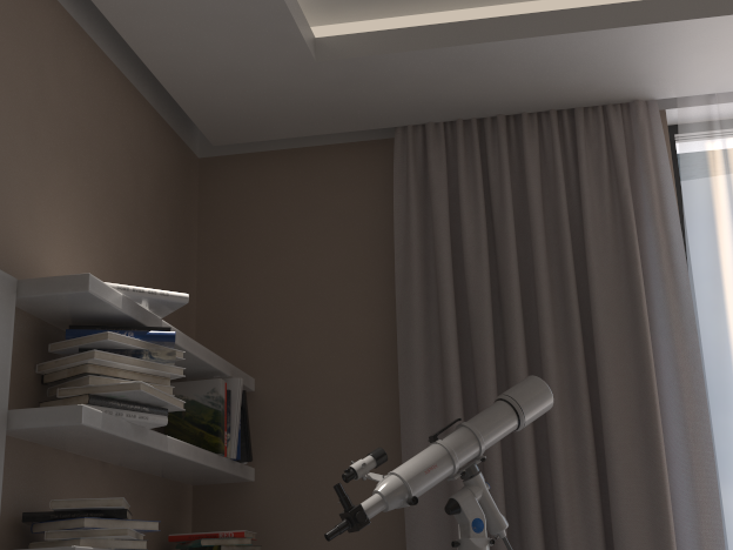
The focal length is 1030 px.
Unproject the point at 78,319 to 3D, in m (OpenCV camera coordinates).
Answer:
(-0.77, 0.12, 2.83)

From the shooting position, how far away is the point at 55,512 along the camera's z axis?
2.60m

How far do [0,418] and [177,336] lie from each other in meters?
0.72

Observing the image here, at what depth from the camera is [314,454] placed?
3726mm

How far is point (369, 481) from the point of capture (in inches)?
144

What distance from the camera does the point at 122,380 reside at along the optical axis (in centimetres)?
276

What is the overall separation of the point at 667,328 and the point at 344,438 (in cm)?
120

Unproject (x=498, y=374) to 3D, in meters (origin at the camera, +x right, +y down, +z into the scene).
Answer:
(0.46, 0.35, 3.60)

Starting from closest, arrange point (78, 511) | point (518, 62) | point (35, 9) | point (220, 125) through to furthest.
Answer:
point (78, 511) → point (35, 9) → point (518, 62) → point (220, 125)

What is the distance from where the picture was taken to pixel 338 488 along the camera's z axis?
2.67m

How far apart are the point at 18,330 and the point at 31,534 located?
0.51 metres

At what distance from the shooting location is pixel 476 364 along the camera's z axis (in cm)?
356

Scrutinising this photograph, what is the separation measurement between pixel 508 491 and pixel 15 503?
5.22 feet

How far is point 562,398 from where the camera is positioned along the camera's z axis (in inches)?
136

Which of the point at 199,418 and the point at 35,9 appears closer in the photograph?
the point at 35,9

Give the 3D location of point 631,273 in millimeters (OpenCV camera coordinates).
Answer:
(919, -6, 3525)

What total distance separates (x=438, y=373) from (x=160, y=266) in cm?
104

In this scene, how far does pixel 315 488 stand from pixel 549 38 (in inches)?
68.9

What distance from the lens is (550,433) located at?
3.40 m

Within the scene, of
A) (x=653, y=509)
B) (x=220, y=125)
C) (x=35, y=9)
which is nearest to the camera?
(x=35, y=9)

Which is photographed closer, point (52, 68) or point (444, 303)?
point (52, 68)

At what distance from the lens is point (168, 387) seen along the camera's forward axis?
2.86m

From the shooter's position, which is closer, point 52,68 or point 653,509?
point 52,68
